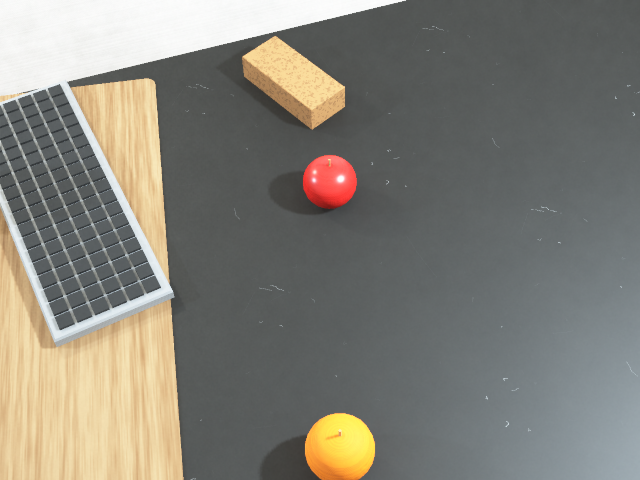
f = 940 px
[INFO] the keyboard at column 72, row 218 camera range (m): 1.044
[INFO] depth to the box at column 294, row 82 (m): 1.140
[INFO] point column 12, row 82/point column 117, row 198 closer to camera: point column 117, row 198
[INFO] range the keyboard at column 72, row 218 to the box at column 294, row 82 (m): 0.310
